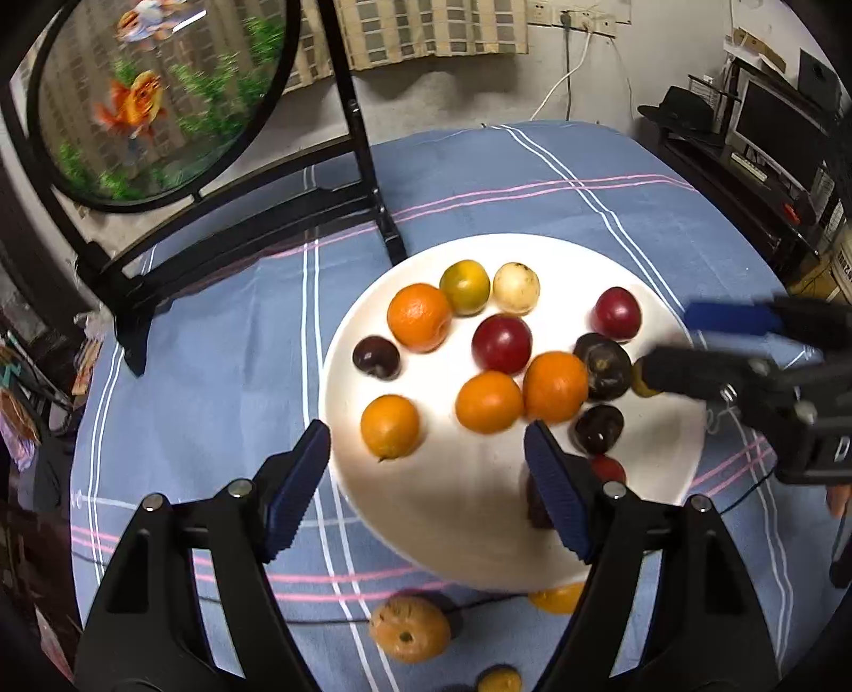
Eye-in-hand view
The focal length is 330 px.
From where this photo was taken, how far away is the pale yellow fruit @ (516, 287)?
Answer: Around 22.4 centimeters
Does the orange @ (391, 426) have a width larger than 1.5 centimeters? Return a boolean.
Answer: True
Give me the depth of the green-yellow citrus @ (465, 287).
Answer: Around 23.0 centimeters
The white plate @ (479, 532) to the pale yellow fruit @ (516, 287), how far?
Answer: Around 16.3 centimeters
